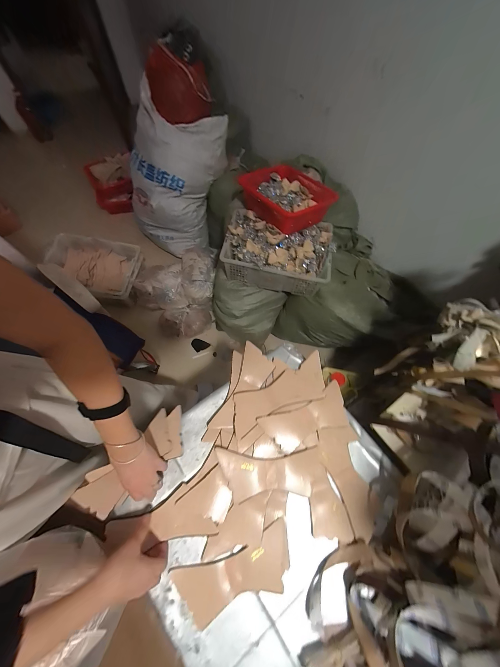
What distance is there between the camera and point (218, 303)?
1217 millimetres

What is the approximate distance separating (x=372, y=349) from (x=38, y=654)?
4.416 ft

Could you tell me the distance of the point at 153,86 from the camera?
1.353 m

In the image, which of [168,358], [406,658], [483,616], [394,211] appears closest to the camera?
[483,616]

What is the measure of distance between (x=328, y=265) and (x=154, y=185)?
107.6cm

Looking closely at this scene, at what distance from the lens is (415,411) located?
1.900 feet

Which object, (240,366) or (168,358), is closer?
(240,366)

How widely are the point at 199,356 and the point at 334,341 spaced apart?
0.760m

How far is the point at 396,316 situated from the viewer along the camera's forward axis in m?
1.099

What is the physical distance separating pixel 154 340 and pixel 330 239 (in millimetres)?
1092

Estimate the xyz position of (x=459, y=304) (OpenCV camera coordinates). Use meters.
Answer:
(0.543, -0.076, 0.597)

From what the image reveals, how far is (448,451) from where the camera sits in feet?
1.622

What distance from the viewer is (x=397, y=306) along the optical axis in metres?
1.269

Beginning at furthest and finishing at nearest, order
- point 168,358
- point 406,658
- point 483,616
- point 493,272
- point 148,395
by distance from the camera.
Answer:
point 168,358, point 493,272, point 148,395, point 406,658, point 483,616

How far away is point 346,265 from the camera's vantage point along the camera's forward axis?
1.131 metres

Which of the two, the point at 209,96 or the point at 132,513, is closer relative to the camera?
the point at 132,513

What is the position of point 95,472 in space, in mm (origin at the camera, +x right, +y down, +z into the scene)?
(-334, 300, 496)

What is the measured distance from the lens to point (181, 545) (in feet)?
1.492

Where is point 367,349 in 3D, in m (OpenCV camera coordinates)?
(0.636, 0.084, 1.242)

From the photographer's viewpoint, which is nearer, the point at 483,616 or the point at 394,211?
the point at 483,616

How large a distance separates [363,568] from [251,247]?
1.004m

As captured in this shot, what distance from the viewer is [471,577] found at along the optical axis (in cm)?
32.7

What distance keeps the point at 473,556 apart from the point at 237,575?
38.5 cm
